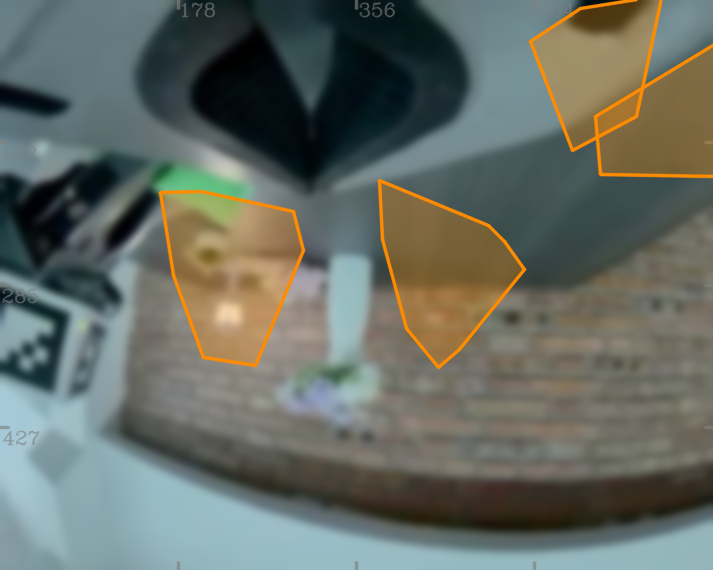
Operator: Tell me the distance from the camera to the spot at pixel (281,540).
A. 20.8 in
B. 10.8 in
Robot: A. 20.8 in
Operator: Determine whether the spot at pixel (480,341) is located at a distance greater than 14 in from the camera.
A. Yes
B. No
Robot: A. Yes
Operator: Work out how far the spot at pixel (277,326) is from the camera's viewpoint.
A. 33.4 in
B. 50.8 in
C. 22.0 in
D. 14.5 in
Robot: A. 33.4 in
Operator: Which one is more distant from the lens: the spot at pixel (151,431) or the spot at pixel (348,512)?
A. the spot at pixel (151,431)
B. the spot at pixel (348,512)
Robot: A. the spot at pixel (151,431)
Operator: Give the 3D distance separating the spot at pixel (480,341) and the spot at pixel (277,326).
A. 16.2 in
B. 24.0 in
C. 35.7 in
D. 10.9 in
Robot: B. 24.0 in
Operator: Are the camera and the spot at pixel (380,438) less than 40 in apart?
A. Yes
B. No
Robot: A. Yes
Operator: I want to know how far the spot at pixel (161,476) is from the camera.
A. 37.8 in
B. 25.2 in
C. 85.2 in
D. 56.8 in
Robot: B. 25.2 in
